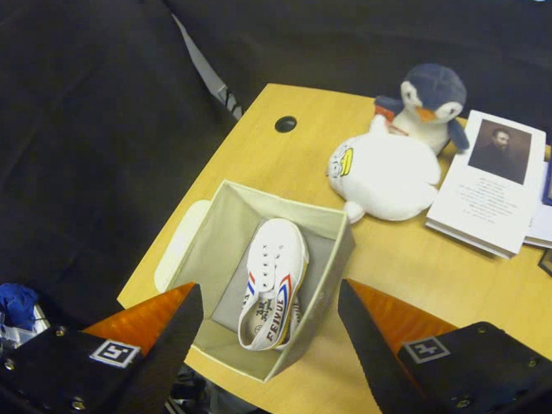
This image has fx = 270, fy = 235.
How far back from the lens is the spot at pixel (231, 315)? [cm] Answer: Close to 47.4 cm.
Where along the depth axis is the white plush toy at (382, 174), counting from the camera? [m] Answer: 0.392 m.
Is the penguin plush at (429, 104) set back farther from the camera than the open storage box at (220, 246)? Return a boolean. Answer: false
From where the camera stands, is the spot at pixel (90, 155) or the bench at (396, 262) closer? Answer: Should be the bench at (396, 262).
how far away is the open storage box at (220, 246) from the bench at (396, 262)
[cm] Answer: They're about 30.0 cm apart.
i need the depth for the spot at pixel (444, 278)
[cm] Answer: That's 38.2 cm.
